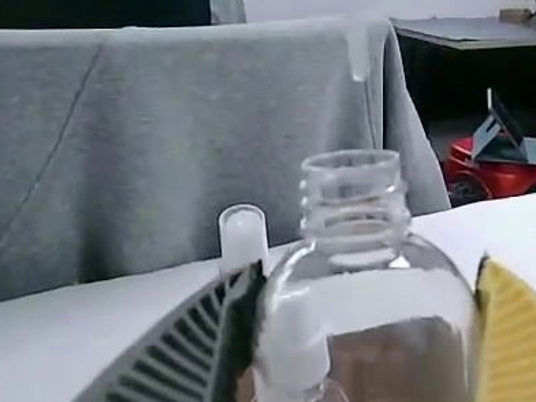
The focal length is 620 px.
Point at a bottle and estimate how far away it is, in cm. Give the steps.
Position in the image: (368, 309)
Opposite edges: (260, 313), (476, 313)
Size in the image = 476 − 260 = 216 px
Real size ≈ 3.9 cm
Distance = focal length × real size ÷ size in the image = 620 × 3.9 ÷ 216 = 11.2 cm
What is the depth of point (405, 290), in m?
0.110
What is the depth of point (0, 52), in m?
0.442
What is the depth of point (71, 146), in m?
0.464
